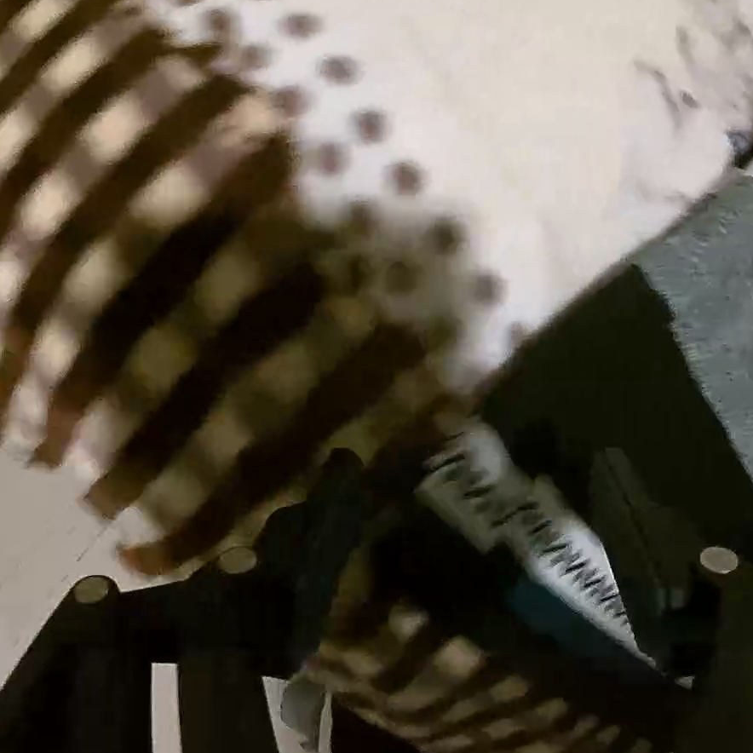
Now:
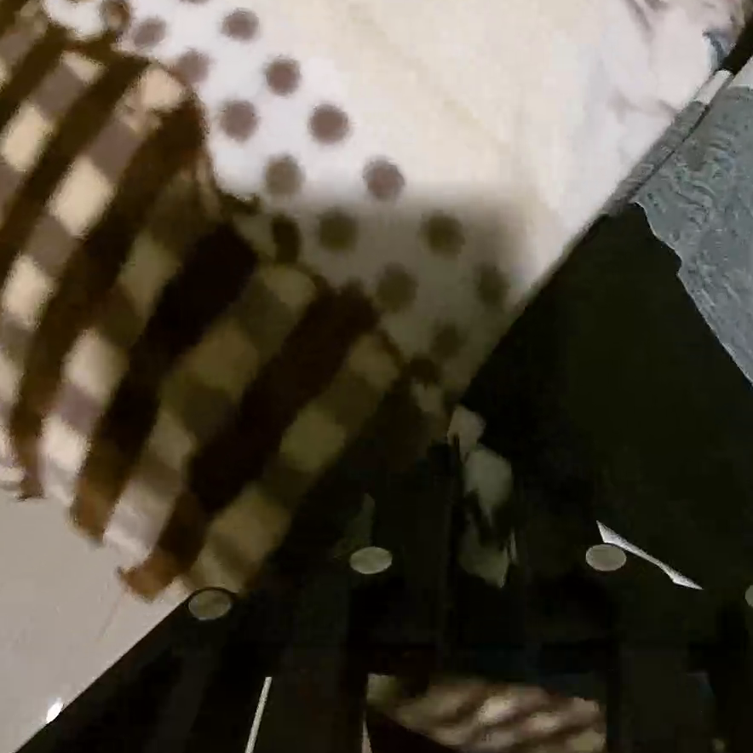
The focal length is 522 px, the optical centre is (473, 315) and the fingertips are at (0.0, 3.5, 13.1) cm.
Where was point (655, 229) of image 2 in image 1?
[655, 285]
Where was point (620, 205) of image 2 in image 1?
[627, 265]
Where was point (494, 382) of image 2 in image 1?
[507, 399]
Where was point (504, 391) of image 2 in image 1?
[516, 407]
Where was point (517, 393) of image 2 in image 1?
[527, 412]
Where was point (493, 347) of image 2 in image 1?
[508, 370]
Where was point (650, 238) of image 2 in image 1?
[650, 293]
